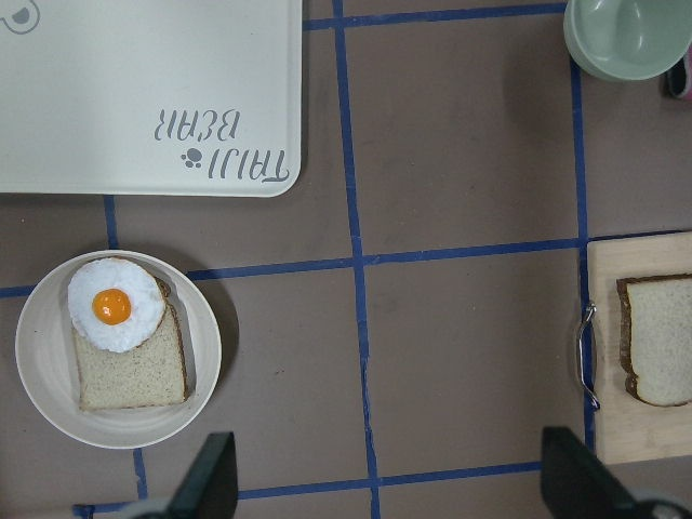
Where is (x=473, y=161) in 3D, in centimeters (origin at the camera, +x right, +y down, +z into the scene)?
(12.7, -10.0, 51.1)

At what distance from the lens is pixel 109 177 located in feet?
1.63

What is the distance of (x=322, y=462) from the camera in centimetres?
53.3

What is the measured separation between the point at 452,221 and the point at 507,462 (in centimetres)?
26.6

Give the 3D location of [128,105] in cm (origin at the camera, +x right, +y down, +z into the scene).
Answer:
(-21.6, -15.1, 49.3)

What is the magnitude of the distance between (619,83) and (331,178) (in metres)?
0.31

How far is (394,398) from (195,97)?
1.201 feet

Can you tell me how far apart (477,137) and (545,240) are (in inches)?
5.02

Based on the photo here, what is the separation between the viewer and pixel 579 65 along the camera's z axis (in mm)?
485

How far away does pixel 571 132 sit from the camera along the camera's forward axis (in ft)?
1.68

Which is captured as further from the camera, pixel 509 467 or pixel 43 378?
pixel 509 467

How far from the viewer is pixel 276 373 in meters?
0.52

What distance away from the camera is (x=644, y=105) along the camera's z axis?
51.2 cm

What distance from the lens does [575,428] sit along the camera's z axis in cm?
54.0

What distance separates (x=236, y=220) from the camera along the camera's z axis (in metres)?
0.51

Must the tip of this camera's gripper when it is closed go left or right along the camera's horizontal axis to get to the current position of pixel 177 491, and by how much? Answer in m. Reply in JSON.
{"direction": "left", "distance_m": 0.050}

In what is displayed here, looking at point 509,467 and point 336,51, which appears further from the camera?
point 509,467

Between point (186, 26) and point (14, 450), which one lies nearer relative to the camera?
point (186, 26)

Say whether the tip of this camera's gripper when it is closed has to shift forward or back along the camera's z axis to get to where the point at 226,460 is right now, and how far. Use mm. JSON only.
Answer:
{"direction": "back", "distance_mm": 25}

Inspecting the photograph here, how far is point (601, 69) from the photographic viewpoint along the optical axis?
46.5 cm

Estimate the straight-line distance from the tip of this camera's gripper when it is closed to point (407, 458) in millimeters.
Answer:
410

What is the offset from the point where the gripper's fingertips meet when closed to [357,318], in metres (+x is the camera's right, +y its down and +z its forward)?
(-0.002, 0.003, 0.361)

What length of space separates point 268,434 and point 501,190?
0.35m

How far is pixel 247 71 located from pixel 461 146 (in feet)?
0.74

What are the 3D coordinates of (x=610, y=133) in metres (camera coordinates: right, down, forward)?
(0.268, -0.129, 0.514)
